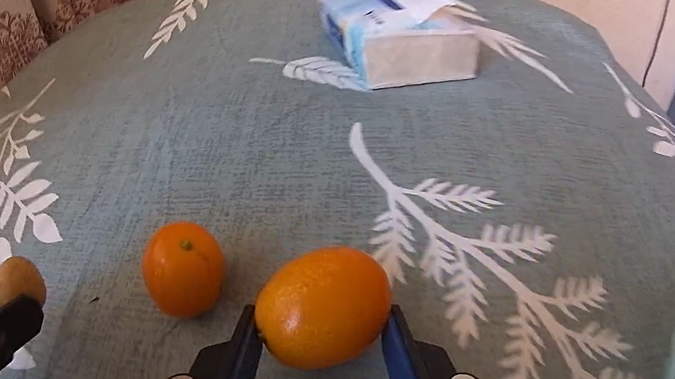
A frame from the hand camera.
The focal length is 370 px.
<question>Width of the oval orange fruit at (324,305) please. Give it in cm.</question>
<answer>4.2 cm</answer>
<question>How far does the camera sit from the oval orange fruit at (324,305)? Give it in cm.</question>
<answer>The depth is 9.9 cm.</answer>
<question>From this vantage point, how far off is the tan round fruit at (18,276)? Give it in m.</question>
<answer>0.111 m, roughly.</answer>
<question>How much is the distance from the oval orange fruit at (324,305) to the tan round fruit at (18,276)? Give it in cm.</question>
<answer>About 12.5 cm.</answer>
